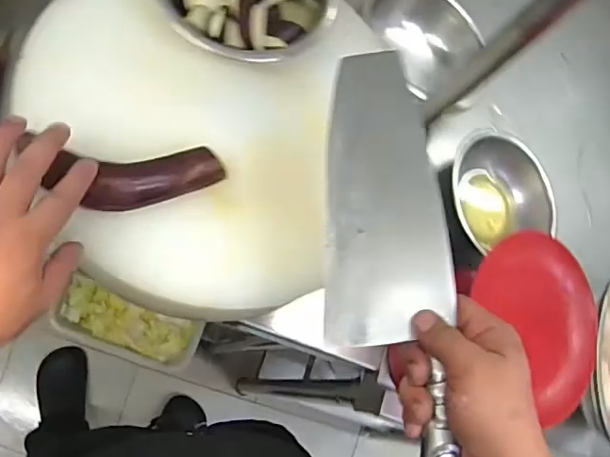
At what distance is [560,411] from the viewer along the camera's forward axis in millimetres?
483

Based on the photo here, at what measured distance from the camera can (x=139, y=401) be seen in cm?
122.5

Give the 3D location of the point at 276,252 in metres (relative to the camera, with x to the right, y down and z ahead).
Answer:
(-0.023, 0.019, 0.467)

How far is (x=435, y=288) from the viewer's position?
0.385m

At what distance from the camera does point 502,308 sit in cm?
46.3

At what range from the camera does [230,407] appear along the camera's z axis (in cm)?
129.3

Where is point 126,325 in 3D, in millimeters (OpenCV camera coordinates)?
(-345, 190, 1085)

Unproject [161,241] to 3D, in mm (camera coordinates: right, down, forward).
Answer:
(-112, 10, 444)

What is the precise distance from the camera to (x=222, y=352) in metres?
1.256

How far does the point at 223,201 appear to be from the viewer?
47.2cm

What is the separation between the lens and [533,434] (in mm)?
314

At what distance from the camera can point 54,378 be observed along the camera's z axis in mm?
1169
